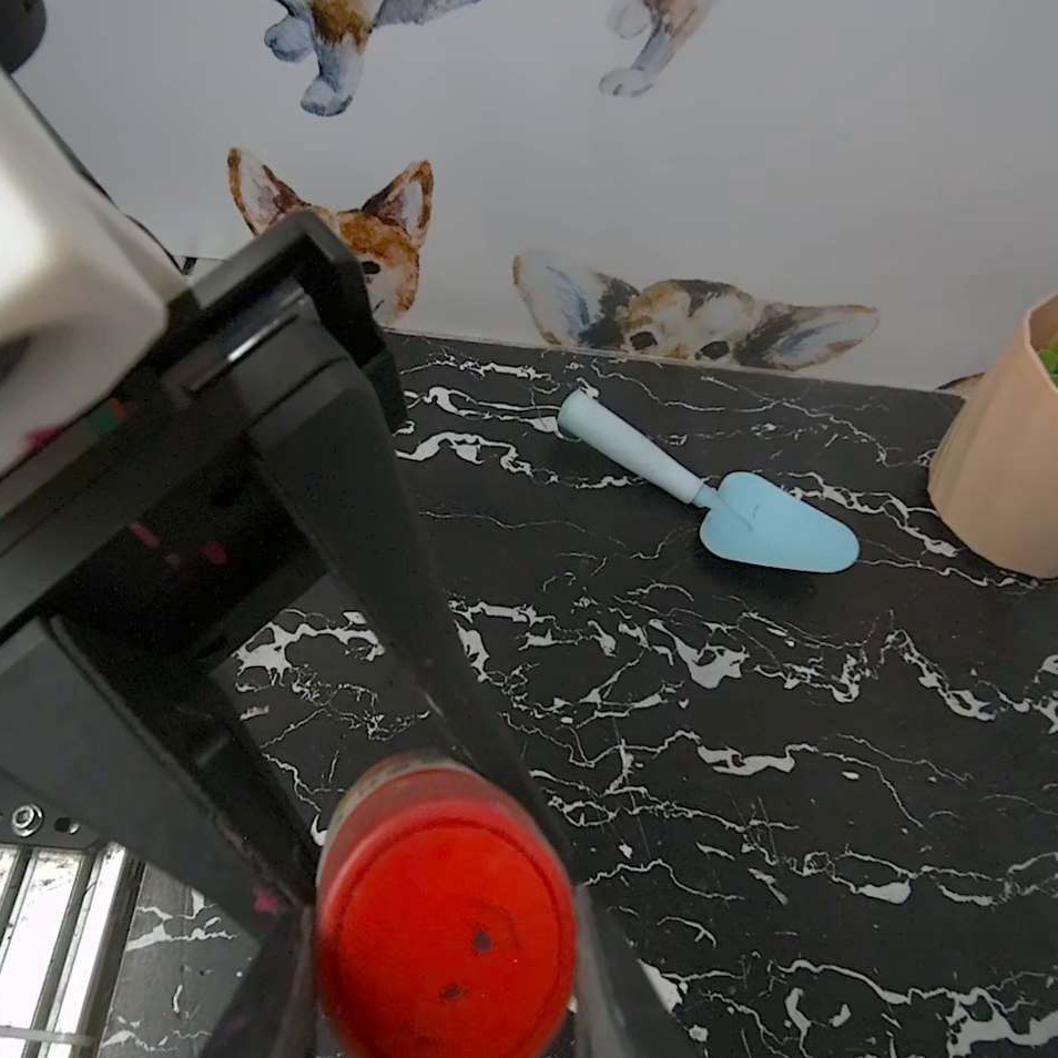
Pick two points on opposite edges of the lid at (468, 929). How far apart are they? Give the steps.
Real size ≈ 3.0 cm
Opposite edges: (316, 920), (577, 936)
Size in pixels = sqrt((577 - 316)^2 + (936 - 920)^2) = 261 px
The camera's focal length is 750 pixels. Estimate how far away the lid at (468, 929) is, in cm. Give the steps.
Depth = focal length * real size / size in pixels = 750 * 3.0 / 261 = 8.6 cm
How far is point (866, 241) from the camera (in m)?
0.53
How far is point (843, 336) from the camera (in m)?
0.60
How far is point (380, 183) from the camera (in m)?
0.53
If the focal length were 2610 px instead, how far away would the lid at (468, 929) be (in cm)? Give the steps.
Depth = focal length * real size / size in pixels = 2610 * 3.0 / 261 = 30.0 cm
